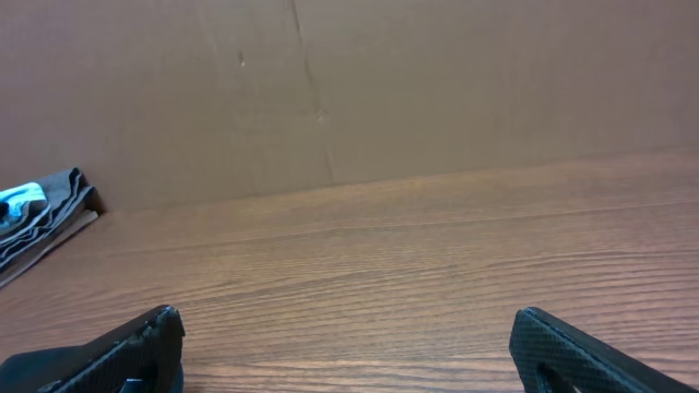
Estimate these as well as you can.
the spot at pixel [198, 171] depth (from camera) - 26 in
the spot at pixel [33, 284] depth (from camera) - 20 in
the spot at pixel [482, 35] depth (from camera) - 20 in
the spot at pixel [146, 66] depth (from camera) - 22 in
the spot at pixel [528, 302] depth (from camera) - 13 in
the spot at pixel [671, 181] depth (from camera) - 19 in
